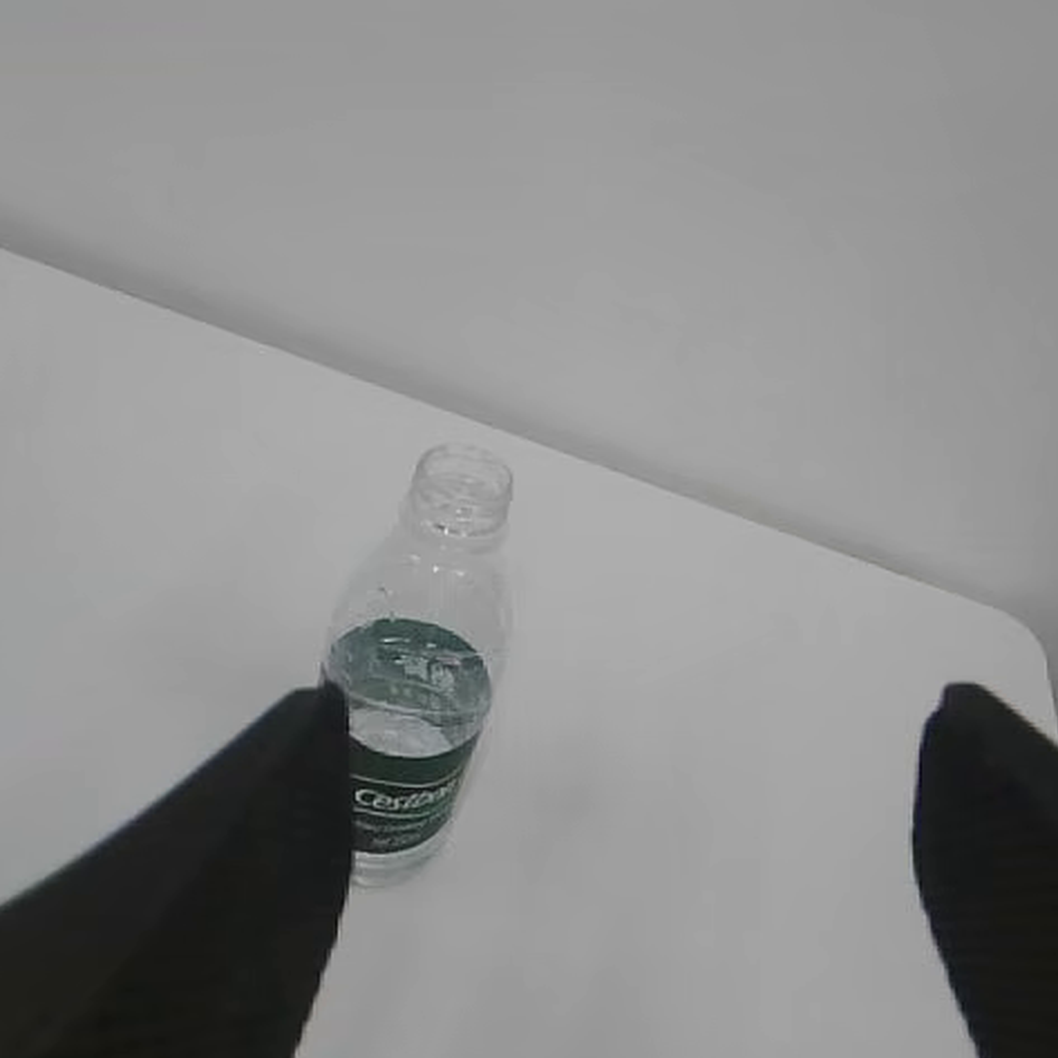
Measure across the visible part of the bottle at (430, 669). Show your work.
True size ~ 5.4 cm
Edge pixels: (330, 639), (492, 689)
Apparent size = sqrt((492 - 330)**2 + (689 - 639)**2) = 170 px
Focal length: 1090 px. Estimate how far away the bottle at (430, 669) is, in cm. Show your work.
Distance from the camera = focal length * true size / apparent size = 1090 * 5.4 / 170 = 34.6 cm
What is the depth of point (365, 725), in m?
0.352
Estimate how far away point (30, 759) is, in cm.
40.4
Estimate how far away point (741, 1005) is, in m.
0.412
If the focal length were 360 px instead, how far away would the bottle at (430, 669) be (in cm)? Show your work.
Distance from the camera = focal length * true size / apparent size = 360 * 5.4 / 170 = 11.4 cm
